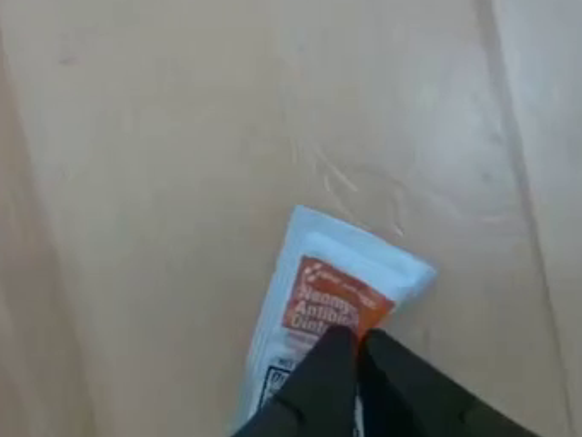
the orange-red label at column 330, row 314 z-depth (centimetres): 10.1
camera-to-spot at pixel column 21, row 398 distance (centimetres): 10.2
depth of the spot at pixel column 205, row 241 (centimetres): 10.1
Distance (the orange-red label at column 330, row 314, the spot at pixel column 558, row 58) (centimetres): 6.2
